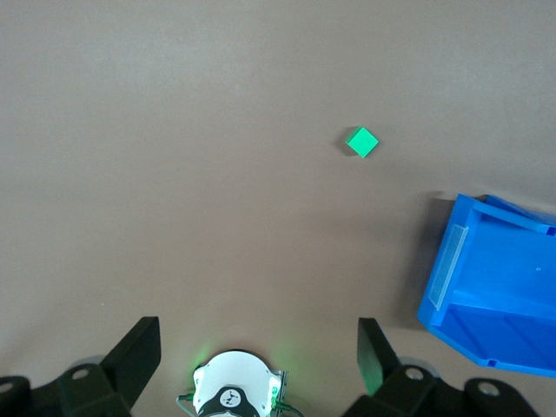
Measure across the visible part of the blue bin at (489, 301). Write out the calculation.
Physical size ≈ 24.4 cm
Opposite edges: (483, 365), (509, 203)
Apparent size = √((509 − 483)² + (365 − 203)²) = 164 px
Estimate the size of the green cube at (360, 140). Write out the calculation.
Physical size ≈ 4.0 cm
Opposite edges: (352, 132), (371, 149)
Apparent size = √((371 − 352)² + (149 − 132)²) = 25 px
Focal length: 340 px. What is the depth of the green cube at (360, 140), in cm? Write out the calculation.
Depth = focal length × physical size ÷ apparent size = 340 × 4.0 ÷ 25 = 54.4 cm
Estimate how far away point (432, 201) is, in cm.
57.3
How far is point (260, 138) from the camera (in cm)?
55.3
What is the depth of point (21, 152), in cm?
57.4
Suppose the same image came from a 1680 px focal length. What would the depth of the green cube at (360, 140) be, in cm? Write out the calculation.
Depth = focal length × physical size ÷ apparent size = 1680 × 4.0 ÷ 25 = 268.8 cm
